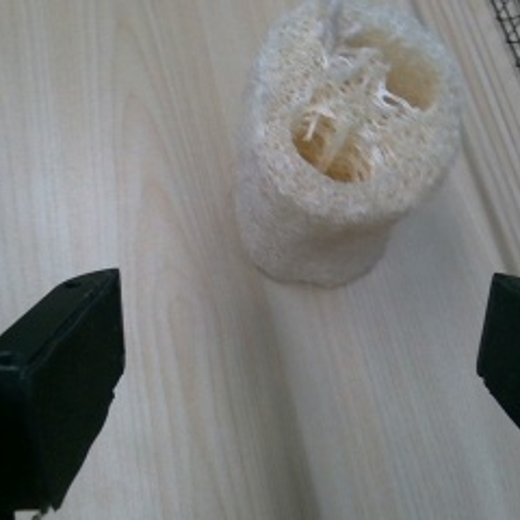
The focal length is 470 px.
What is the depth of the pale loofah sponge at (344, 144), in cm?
12.5
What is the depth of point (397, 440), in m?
0.177
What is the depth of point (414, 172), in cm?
12.4
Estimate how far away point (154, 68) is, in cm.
21.4
